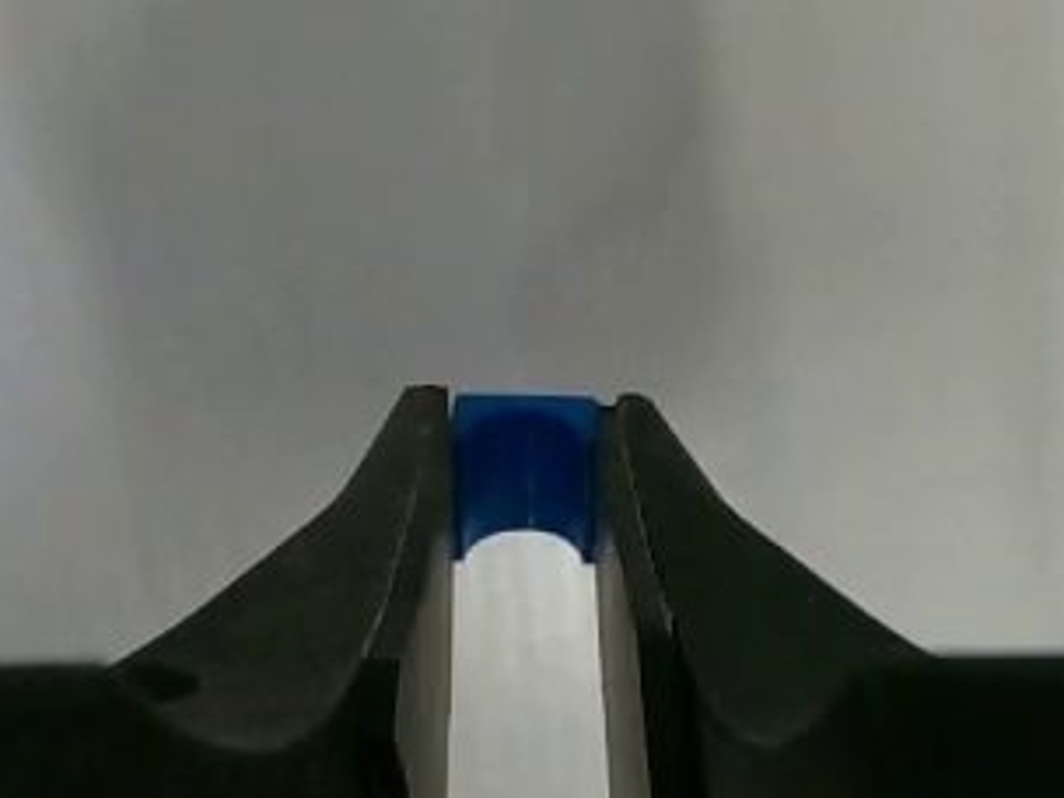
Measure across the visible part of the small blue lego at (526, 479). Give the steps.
Real size ≈ 1.4 cm
Edges: (526, 397), (526, 530)
Apparent size = 530 - 397 = 133 px
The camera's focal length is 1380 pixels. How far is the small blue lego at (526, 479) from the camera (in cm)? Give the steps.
Depth = focal length × real size / apparent size = 1380 × 1.4 / 133 = 14.5 cm
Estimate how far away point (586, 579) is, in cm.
18.4
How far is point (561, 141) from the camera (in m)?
0.172
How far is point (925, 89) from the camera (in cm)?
17.4
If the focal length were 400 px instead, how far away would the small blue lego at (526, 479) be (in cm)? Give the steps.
Depth = focal length × real size / apparent size = 400 × 1.4 / 133 = 4.2 cm
